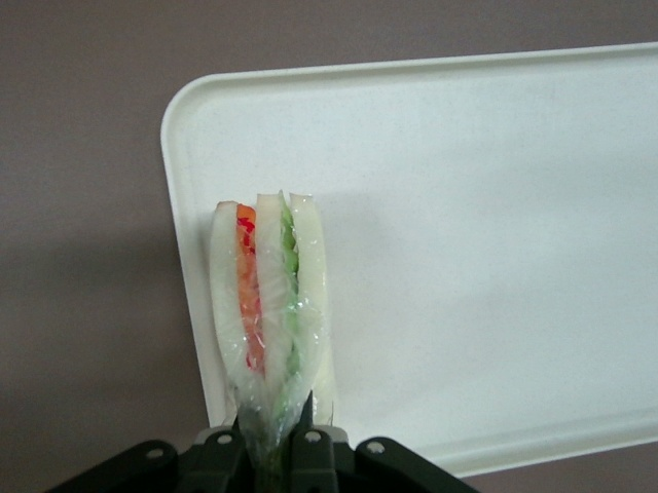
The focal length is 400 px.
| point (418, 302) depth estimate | 10.2 inches. |
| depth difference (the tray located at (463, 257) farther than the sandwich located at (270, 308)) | 4.8 inches. |
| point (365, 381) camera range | 10.3 inches. |
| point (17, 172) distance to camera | 8.7 inches. |
